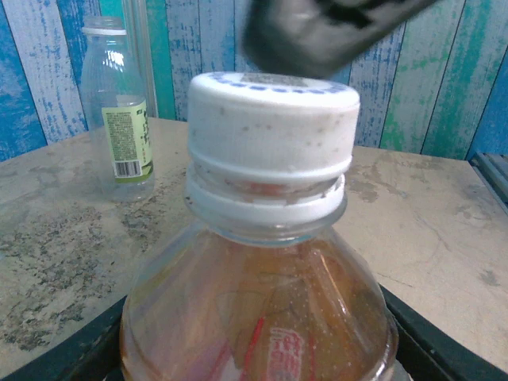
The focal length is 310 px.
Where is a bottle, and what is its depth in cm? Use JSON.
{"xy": [113, 98], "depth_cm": 31.6}
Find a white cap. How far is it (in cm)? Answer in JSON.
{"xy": [265, 128], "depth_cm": 4.4}
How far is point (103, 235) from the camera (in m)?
0.318
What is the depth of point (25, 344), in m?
0.208
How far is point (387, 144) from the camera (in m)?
0.637
